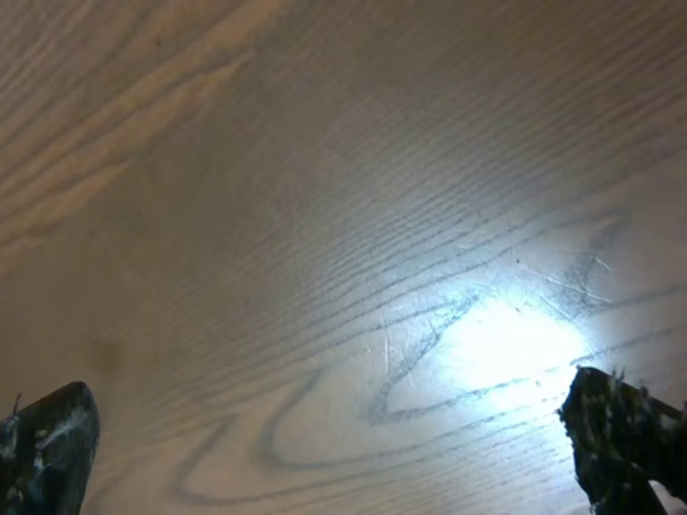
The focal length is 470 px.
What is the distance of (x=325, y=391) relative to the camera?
0.31 m

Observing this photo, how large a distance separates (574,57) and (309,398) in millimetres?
250

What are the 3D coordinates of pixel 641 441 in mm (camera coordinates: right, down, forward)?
(47, 29, 76)

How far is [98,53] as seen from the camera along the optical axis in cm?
26.4

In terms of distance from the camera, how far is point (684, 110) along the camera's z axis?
0.22 meters

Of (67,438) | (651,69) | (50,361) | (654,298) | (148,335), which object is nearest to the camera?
(67,438)

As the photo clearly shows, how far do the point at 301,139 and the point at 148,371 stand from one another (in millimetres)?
206

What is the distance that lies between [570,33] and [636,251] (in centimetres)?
11.5

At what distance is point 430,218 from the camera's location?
262 mm

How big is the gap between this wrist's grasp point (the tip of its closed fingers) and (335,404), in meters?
0.23

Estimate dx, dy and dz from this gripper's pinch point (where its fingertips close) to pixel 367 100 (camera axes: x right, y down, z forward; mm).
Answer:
(17, -118, 152)

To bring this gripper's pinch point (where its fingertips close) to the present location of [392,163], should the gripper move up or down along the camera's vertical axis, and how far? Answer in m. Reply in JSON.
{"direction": "up", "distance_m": 0.086}

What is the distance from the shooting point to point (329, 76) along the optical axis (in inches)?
9.69

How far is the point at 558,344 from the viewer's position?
272 millimetres

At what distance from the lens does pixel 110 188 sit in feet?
0.95

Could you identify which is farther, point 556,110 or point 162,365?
point 162,365

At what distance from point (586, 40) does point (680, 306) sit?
147 mm

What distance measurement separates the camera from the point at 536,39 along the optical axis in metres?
0.22

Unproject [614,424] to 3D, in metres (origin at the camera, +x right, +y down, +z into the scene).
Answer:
(0.047, 0.029, 0.082)

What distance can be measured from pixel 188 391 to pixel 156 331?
5.1 centimetres

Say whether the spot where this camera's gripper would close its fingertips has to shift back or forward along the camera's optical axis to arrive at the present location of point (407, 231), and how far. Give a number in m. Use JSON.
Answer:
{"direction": "forward", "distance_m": 0.171}

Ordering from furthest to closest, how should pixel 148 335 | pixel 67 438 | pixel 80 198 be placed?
pixel 148 335 → pixel 80 198 → pixel 67 438

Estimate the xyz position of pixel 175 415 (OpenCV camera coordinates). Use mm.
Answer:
(-127, 119, 344)

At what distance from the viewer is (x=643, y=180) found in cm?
23.7

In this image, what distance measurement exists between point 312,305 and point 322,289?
1.3 centimetres

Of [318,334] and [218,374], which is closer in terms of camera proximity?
[318,334]

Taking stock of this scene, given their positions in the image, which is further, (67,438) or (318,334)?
(318,334)
